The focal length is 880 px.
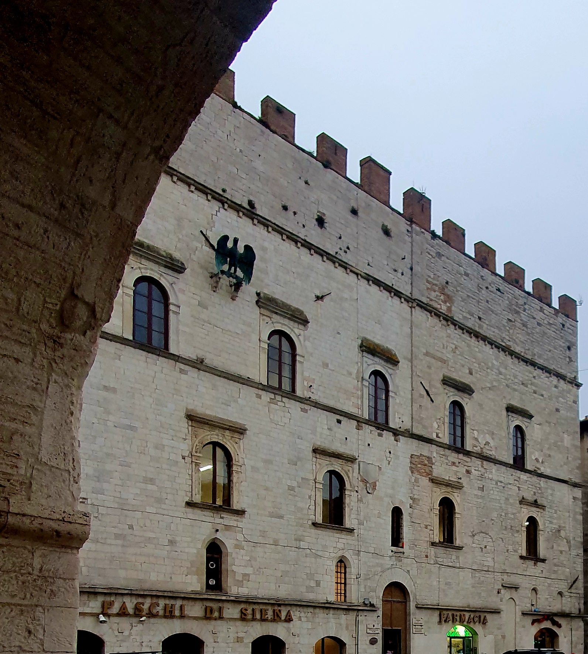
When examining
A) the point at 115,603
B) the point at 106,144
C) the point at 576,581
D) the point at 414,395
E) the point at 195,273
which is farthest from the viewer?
the point at 576,581

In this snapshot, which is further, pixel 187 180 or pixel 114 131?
pixel 187 180

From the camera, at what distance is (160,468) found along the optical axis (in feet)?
51.9

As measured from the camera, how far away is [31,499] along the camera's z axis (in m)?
3.10

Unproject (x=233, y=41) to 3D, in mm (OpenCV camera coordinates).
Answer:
(-236, -1112, 3430)

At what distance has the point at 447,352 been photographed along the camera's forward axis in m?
24.0

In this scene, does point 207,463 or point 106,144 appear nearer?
point 106,144

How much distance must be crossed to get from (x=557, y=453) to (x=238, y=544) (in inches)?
581

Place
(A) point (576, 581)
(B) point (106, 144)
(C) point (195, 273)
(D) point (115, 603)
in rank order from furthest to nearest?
(A) point (576, 581), (C) point (195, 273), (D) point (115, 603), (B) point (106, 144)

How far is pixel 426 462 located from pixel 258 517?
6282 millimetres

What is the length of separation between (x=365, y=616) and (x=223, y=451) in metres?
5.31

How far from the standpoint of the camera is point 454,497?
22859mm

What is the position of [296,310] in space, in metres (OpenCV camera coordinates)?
(0.04, -0.36, 19.39)

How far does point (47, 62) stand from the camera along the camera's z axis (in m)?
2.93

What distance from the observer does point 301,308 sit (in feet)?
64.3

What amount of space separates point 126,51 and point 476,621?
72.4 ft

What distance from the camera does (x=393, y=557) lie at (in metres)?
20.4

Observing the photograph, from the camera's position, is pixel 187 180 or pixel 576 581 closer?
pixel 187 180

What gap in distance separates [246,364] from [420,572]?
722 cm

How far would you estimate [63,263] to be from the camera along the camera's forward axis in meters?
3.25

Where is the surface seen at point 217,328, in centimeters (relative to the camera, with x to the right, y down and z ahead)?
(-152, 2, 1756)

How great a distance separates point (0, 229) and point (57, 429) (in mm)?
783

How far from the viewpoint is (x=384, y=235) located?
22.7 meters
